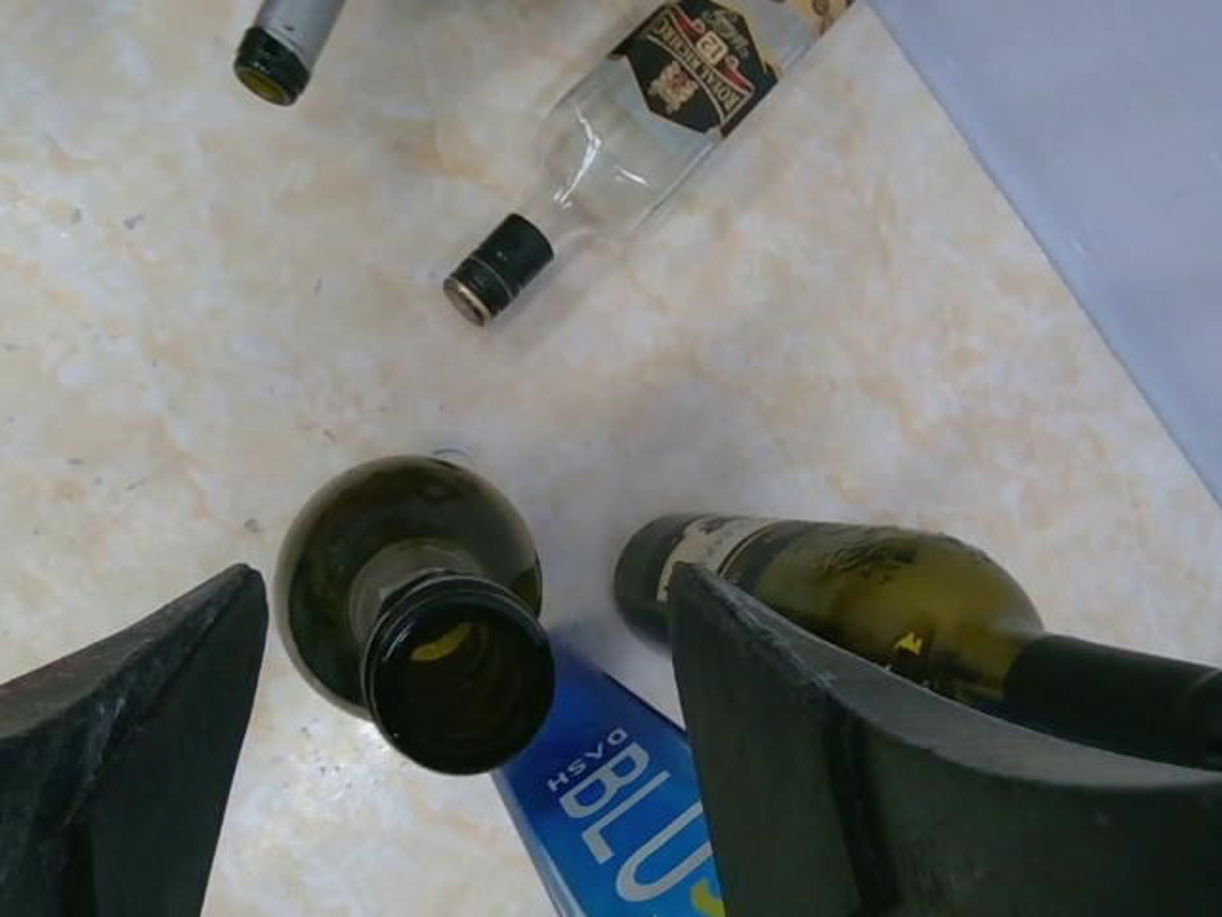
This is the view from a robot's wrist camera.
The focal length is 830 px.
<question>To get the black cap seen at (503, 266) over to the bottle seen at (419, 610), would it have to move closer to the camera or farther from the camera?
a. closer b. farther</question>
<answer>a. closer</answer>
<question>As seen in the frame, should the black cap seen at (503, 266) be carried up or down to reach the bottle?
a. down b. up</question>
<answer>a. down</answer>
<question>Is the black cap seen at (503, 266) too wide to go between the gripper's fingers at their full opening of 0.012 m?
a. Yes b. No</question>
<answer>a. Yes</answer>
